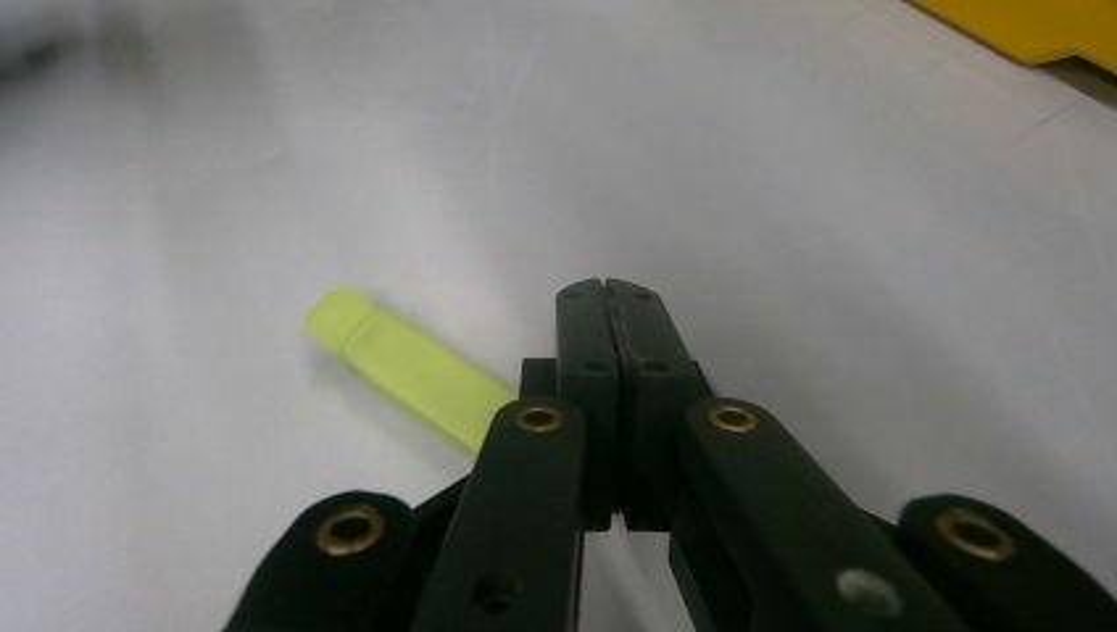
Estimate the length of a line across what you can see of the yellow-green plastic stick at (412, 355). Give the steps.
Physical size ≈ 1.5 cm
Endpoints: (386, 391), (428, 334)
Size in pixels = √((428 - 386)² + (391 - 334)²) = 71 px
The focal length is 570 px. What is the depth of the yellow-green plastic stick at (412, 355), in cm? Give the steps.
Distance = focal length × physical size / size in pixels = 570 × 1.5 / 71 = 12.0 cm
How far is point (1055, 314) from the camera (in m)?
0.116
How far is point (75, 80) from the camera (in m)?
0.184
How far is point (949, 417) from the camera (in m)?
0.107
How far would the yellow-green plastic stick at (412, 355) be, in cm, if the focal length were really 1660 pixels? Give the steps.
Distance = focal length × physical size / size in pixels = 1660 × 1.5 / 71 = 35.1 cm
